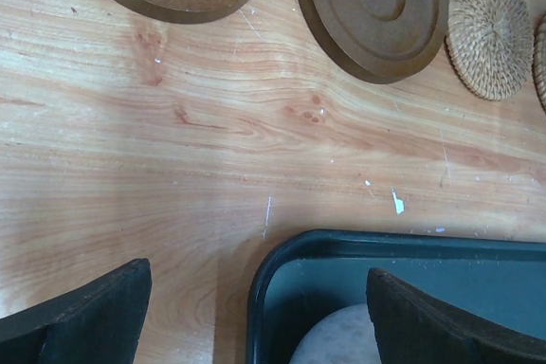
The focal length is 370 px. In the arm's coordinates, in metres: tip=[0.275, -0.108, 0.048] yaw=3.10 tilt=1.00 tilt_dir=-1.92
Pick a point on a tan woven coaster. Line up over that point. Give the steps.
Tan woven coaster: at (490, 34)
Where the gripper would land: (224, 267)
Error right in the image ~ 0.192 m
Error up in the image ~ 0.167 m
Image right, in the arm's axes = (cos(yaw), sin(yaw)) = (cos(3.10), sin(3.10)) = (-0.999, 0.042)
Image up, in the arm's axes = (-sin(yaw), cos(yaw)) = (-0.042, -0.999)
Move = error right * image right + error up * image up = 0.192 * (-0.999, 0.042) + 0.167 * (-0.042, -0.999) = (-0.199, -0.159) m
New position = tip + move = (0.275, -0.108) + (-0.199, -0.159) = (0.076, -0.267) m
Length of the move = sqrt((-0.199)**2 + (-0.159)**2) = 0.255 m
Already lined up (within 0.02 m)? 0.255 >= 0.02, so no
